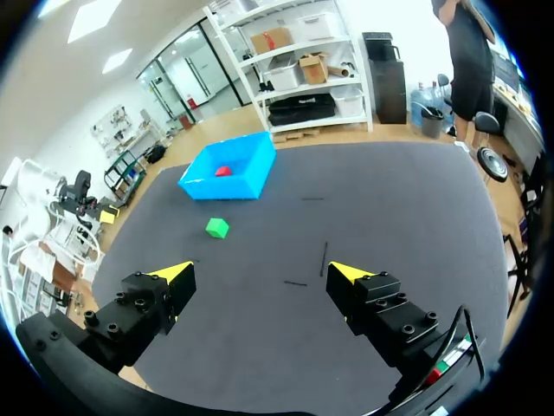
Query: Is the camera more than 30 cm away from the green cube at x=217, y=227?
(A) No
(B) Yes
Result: B
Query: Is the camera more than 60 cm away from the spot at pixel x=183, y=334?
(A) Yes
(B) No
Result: B
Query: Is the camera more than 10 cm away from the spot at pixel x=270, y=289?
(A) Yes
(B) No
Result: A
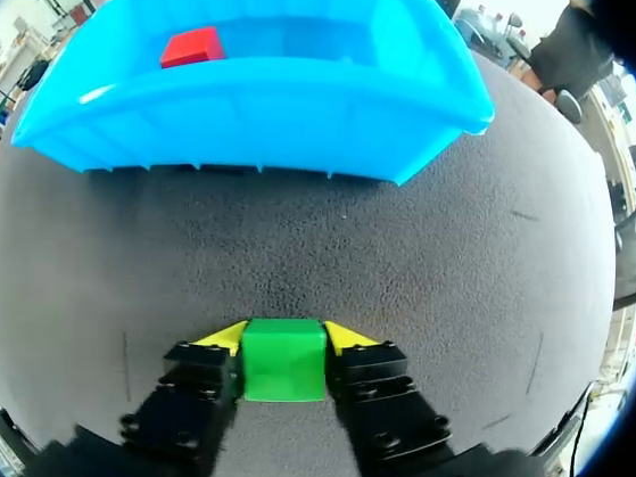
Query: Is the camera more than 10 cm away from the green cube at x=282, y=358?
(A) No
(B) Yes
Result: A
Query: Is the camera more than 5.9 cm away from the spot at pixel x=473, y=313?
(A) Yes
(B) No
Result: A
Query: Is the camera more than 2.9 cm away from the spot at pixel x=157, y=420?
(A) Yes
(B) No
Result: A
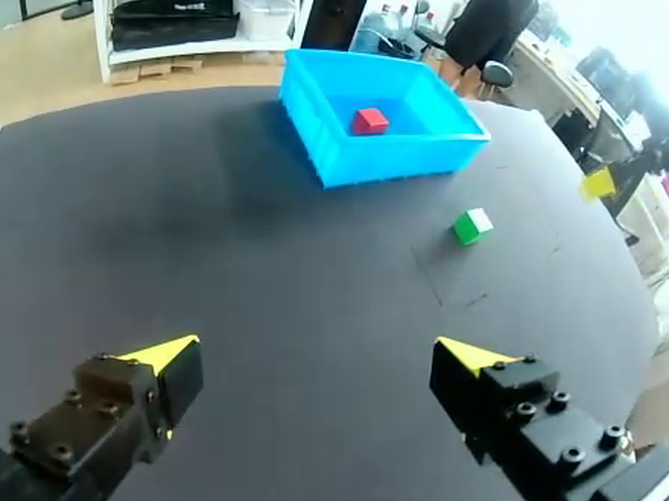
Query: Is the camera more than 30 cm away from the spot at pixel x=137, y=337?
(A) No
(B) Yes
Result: A
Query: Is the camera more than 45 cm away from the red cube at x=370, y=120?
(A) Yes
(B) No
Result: B
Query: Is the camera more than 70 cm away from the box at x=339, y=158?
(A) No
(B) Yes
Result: A
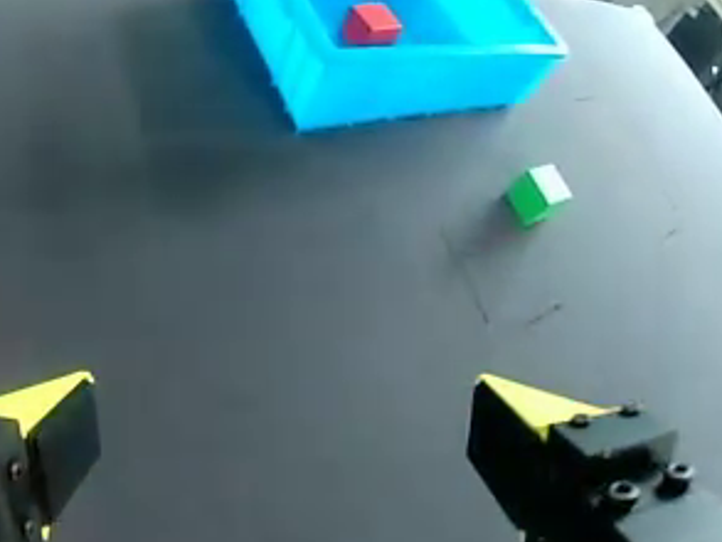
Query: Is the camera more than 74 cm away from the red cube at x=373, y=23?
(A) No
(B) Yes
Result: A
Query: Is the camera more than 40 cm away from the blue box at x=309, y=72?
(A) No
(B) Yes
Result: A
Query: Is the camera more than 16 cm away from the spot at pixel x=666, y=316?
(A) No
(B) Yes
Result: B
